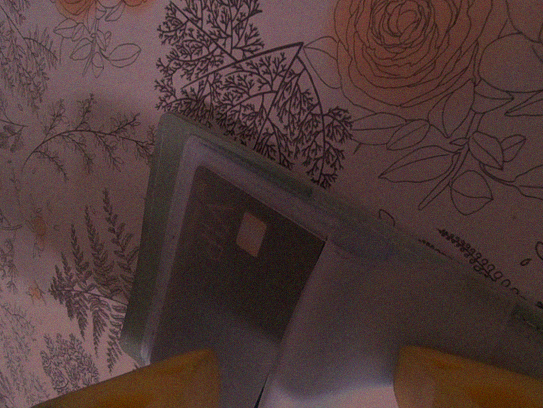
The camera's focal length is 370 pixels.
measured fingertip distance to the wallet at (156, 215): 7.9 cm.
